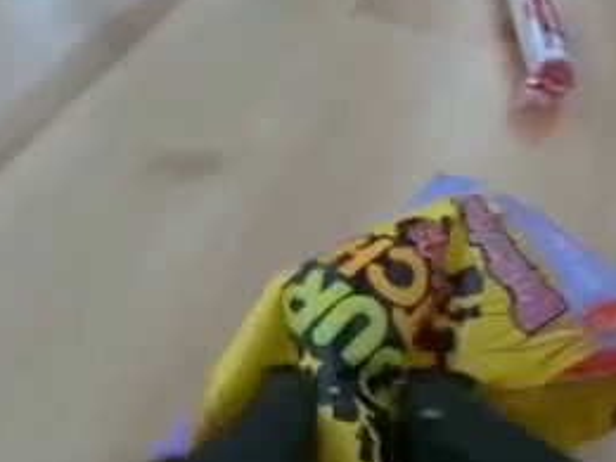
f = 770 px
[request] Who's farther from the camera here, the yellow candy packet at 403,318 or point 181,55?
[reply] Point 181,55
